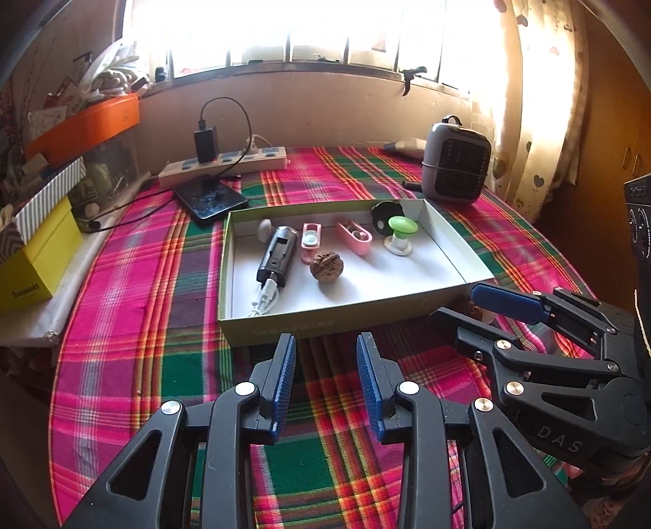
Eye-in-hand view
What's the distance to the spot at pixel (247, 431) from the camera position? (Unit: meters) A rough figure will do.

0.06

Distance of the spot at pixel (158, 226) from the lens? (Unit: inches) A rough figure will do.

12

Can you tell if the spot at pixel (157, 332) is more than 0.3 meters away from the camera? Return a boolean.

false

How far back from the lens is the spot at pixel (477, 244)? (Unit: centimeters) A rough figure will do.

30

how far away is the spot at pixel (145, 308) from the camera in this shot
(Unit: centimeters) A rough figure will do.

20

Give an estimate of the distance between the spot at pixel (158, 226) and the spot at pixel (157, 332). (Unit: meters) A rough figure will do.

0.19

